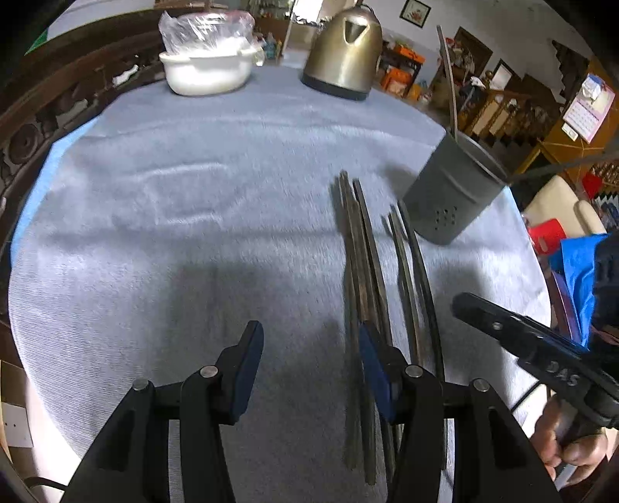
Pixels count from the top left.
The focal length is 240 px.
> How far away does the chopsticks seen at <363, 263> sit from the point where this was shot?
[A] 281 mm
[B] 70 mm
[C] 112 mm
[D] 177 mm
D
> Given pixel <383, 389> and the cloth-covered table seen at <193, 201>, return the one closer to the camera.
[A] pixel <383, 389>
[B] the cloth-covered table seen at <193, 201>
A
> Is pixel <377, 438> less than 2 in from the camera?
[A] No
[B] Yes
A
